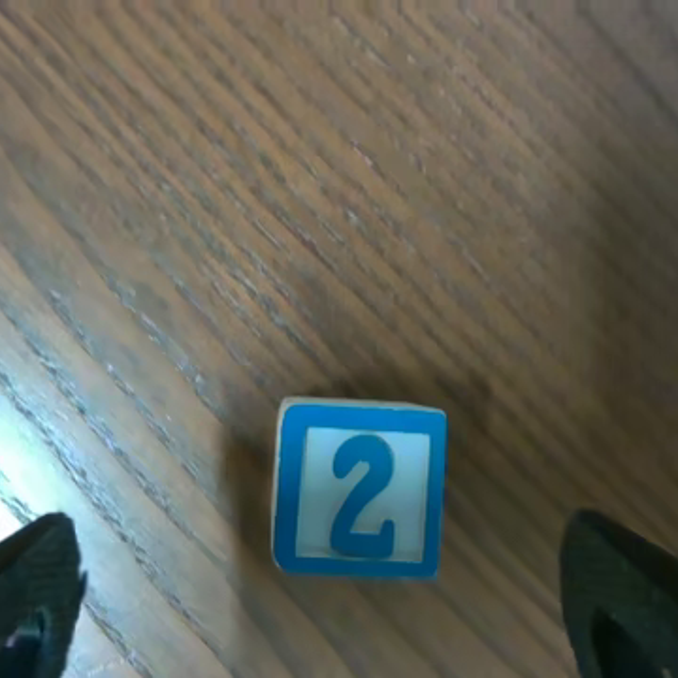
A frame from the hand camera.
side shift to align with the cube - right 0.9 centimetres
the cube distance along gripper axis - 1.7 centimetres
the cube vertical offset from gripper line, gripper frame - up 0.9 centimetres
